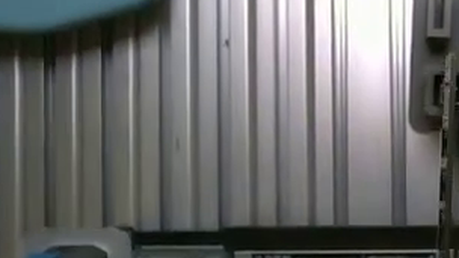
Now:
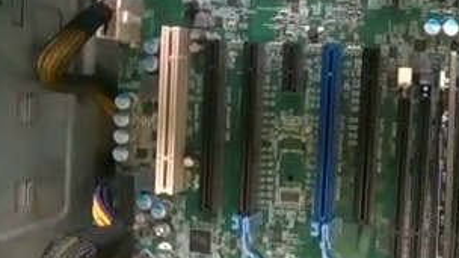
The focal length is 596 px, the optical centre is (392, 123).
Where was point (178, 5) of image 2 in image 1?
out of view
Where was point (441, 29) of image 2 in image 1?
out of view
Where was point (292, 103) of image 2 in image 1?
out of view
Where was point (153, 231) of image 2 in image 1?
out of view
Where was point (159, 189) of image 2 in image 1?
out of view
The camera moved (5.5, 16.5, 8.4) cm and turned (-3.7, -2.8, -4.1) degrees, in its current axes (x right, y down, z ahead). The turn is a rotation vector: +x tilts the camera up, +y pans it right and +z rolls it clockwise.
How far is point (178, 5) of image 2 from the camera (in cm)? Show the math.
Same point in image 1: out of view, so can't triangulate
Depth ~ 31.4 cm
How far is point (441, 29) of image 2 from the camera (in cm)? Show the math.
Same point in image 1: out of view, so can't triangulate
Depth ~ 30.7 cm
